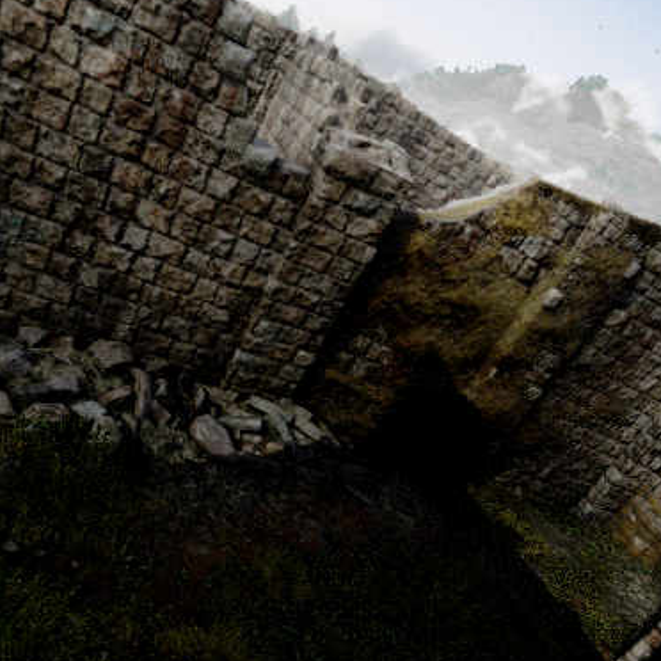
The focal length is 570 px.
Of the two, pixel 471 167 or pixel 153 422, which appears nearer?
pixel 153 422

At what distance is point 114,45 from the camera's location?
783 centimetres

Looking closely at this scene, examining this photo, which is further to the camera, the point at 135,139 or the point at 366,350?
the point at 366,350

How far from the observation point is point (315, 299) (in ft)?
31.8

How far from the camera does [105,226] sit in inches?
345

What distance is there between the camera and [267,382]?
10.4 m

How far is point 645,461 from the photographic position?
13.4 m

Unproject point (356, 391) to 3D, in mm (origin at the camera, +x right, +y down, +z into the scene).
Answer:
(480, 1237, 11019)

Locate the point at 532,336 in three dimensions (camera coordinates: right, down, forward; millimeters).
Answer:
(3793, 176, 10975)

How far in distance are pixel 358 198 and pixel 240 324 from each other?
2.90m

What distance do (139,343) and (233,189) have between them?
308 centimetres

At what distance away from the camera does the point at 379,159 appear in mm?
9457

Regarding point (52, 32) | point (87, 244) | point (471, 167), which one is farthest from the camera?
point (471, 167)

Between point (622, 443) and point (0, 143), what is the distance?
13.7m

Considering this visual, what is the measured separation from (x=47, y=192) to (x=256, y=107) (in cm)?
1035

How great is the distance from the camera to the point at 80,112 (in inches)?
318

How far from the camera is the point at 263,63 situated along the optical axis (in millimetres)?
17137

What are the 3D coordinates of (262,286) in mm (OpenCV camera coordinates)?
(-1172, -684, 9689)

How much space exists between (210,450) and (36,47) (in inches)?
234

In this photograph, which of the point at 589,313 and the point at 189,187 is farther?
the point at 589,313

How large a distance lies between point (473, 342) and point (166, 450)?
6069 millimetres

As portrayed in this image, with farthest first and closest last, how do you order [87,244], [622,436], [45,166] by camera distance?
[622,436] > [87,244] > [45,166]
